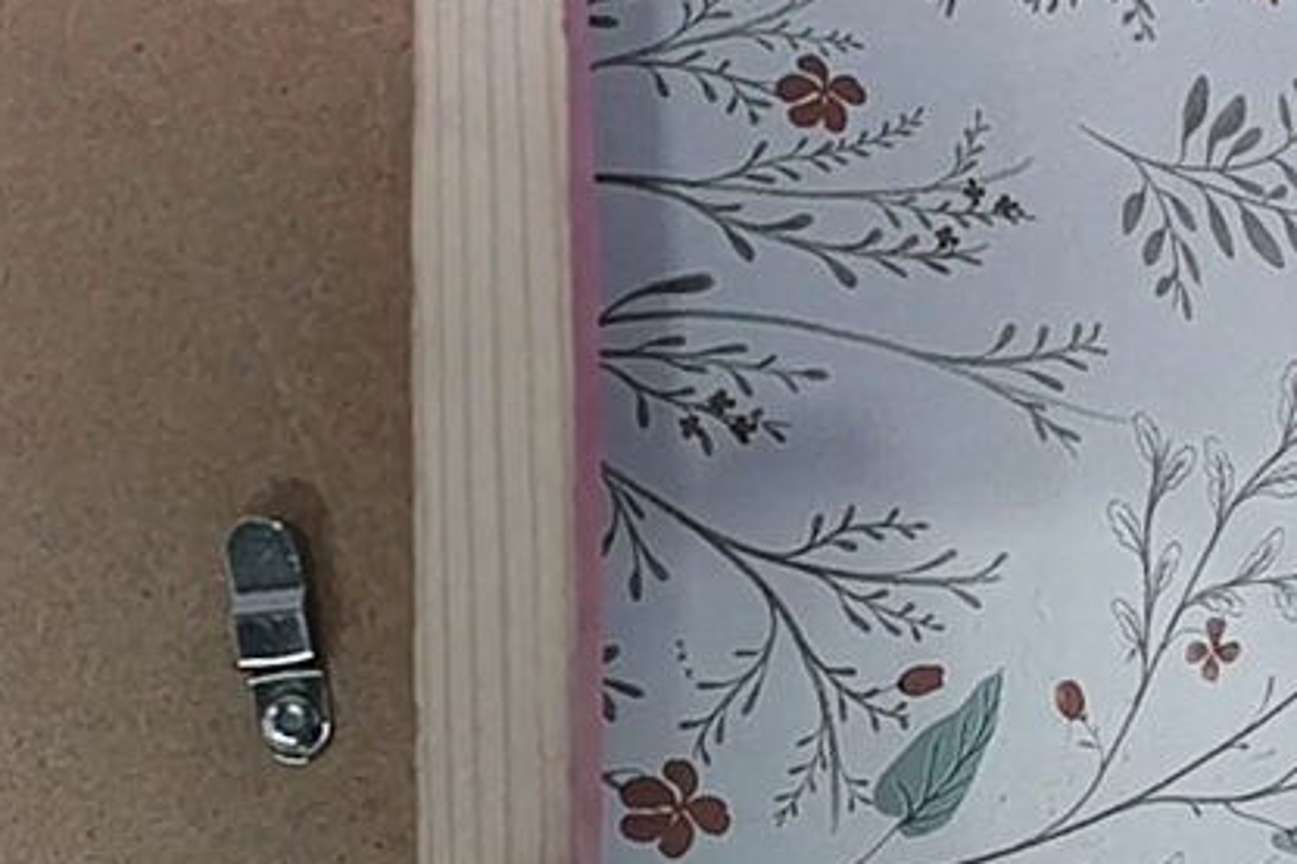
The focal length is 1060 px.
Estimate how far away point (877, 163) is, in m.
0.168
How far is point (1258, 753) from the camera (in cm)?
17.0
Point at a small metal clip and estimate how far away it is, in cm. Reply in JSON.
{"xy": [269, 572], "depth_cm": 14.2}
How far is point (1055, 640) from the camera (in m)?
0.172
